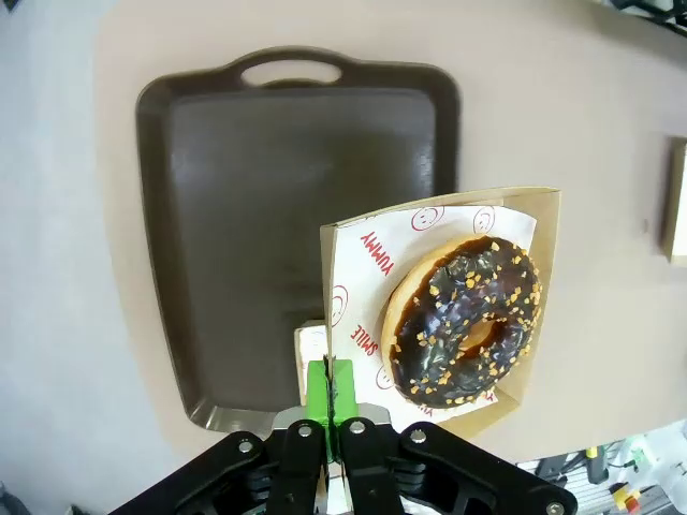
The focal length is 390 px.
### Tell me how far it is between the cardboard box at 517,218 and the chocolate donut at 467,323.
5.8cm

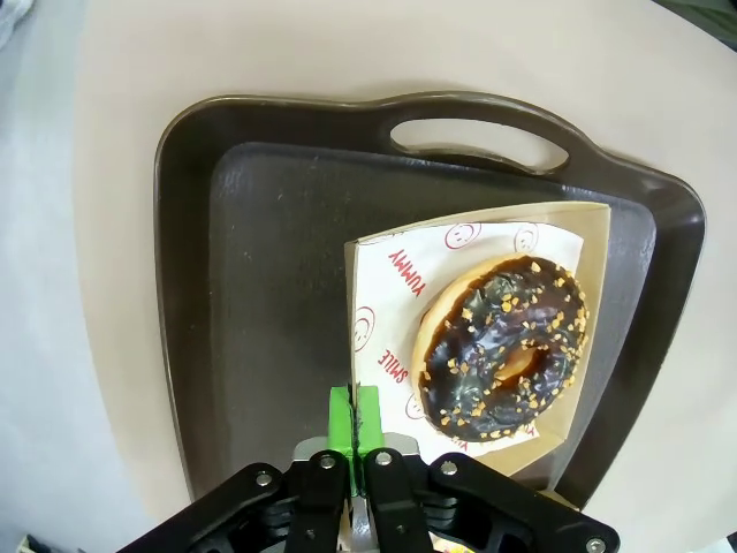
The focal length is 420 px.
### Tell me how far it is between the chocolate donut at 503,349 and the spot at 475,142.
9.7cm

